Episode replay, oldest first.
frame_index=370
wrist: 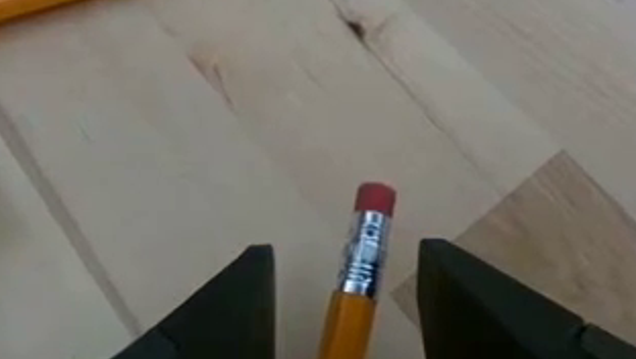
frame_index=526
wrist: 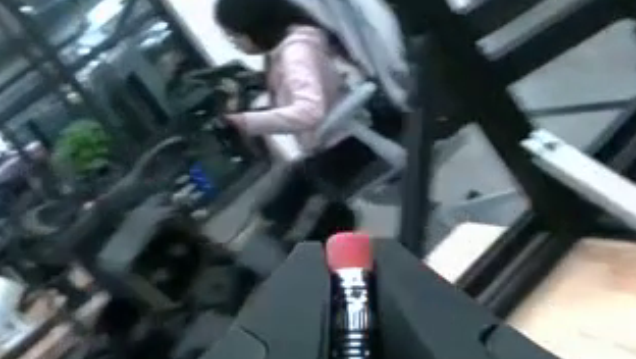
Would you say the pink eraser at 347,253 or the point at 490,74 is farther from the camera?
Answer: The point at 490,74.
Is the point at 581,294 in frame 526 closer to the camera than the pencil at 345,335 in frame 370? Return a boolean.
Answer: False
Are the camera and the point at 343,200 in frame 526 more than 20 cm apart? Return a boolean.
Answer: True
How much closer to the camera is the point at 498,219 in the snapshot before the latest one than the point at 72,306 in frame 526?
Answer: 159.4 cm.
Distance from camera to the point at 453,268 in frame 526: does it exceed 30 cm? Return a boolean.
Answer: True
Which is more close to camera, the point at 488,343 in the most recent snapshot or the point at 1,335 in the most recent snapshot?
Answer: The point at 488,343 in the most recent snapshot.
